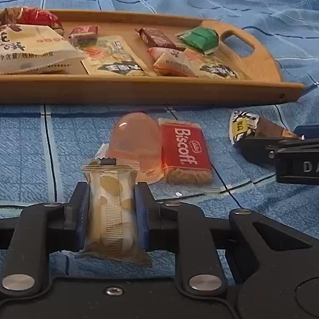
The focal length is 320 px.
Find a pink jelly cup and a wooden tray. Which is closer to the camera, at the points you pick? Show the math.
Pink jelly cup: pixel (135, 138), depth ≈ 20.0 cm
Wooden tray: pixel (116, 94), depth ≈ 27.7 cm
Depths: 20.0 < 27.7
Closer to the camera: pink jelly cup
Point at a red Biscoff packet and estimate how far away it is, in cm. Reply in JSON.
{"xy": [184, 149], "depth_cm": 21.8}
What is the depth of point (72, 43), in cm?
37.4
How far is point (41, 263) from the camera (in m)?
0.067
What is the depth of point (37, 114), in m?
0.258
